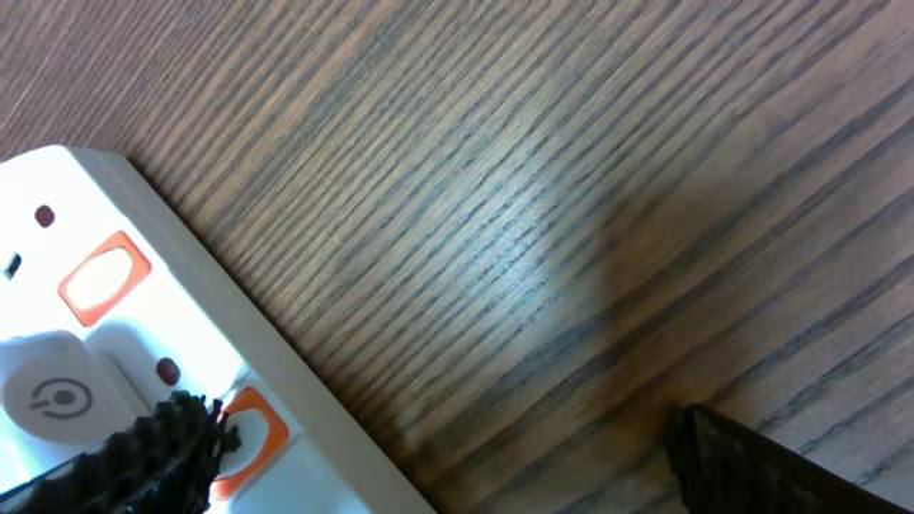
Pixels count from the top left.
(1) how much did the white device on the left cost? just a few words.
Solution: can't tell from a photo
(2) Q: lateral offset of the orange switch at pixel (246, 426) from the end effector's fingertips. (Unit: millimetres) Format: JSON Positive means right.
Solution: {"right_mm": -48}
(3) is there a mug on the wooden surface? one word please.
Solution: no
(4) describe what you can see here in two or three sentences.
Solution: a white device that looks like a power strip sits at the left on a dark, striped wood-grain surface. it has orange-framed switches, small dark red dots and a white plug-like piece with a grey symbol on it. two black, ridged gripper fingers reach in from the bottom edge.
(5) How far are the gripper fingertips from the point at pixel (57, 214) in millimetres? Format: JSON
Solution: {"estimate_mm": 117}
